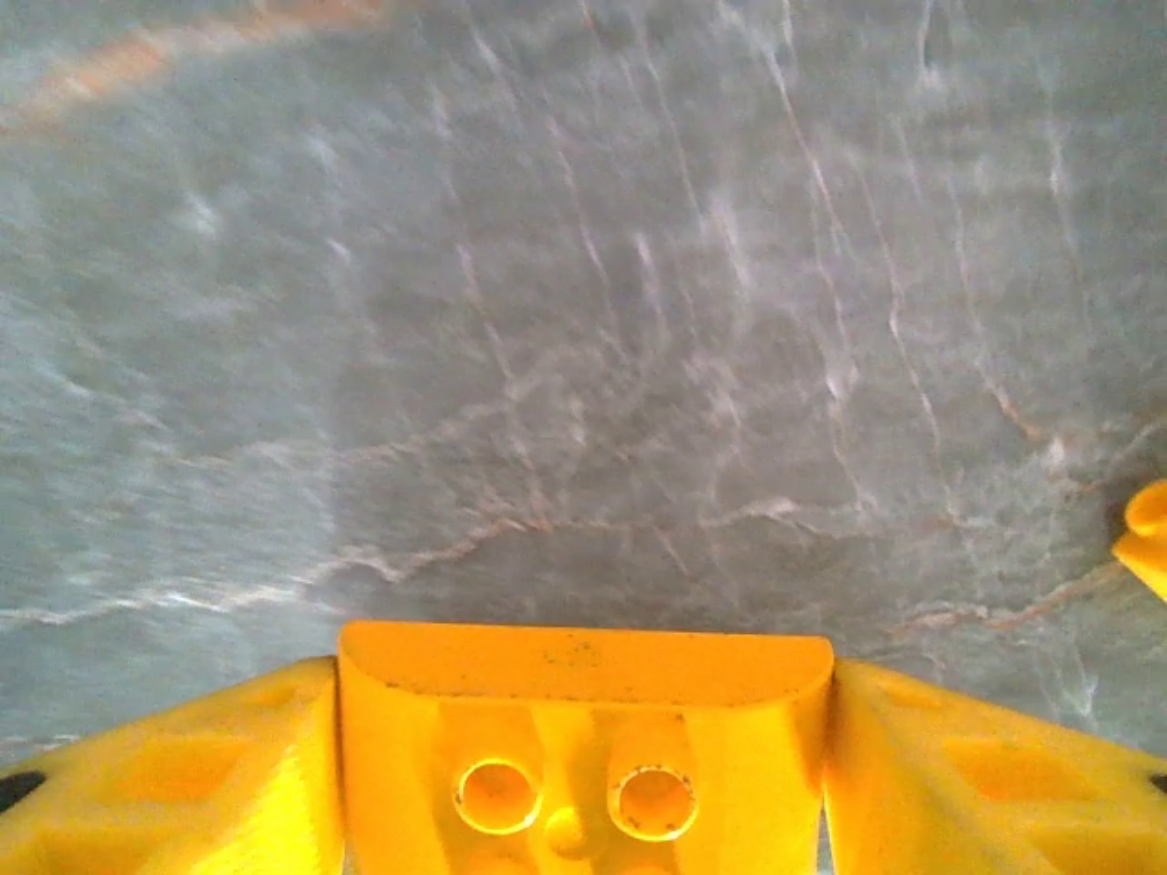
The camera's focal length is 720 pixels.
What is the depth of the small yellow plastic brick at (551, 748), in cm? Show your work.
Actual size ~ 5.6 cm
Edges: (343, 748), (821, 748)
Size in the image = 821 - 343 = 478 px
Distance = focal length * actual size / size in the image = 720 * 5.6 / 478 = 8.4 cm
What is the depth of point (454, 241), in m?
0.11
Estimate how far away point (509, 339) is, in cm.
10.9
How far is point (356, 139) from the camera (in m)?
0.11
